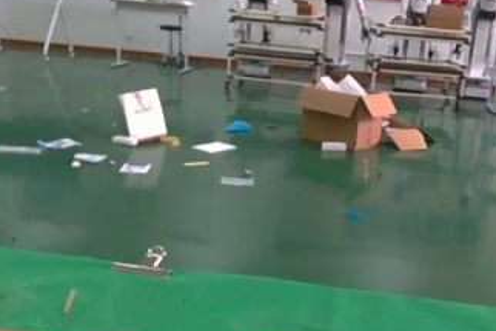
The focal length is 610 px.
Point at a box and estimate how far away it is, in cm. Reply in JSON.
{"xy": [335, 116], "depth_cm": 432.7}
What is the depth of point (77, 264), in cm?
76.6
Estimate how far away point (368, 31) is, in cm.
591.8
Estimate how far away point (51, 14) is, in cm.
622.5
